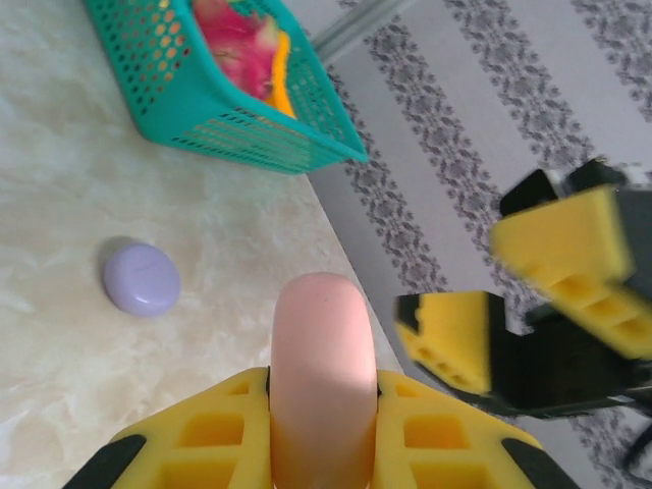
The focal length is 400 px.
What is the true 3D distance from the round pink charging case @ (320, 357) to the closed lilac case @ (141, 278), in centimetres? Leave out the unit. 20.7
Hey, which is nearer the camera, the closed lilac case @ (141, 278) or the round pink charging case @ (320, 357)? round pink charging case
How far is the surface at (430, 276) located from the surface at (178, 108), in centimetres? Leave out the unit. 48.0
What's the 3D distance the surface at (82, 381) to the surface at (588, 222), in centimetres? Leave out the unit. 23.9
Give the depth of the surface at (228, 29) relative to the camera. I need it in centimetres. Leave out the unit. 38.2
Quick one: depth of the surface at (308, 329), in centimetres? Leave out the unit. 7.3
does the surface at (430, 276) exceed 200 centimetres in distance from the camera no
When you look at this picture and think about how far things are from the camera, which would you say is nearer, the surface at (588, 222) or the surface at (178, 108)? surface at (588, 222)
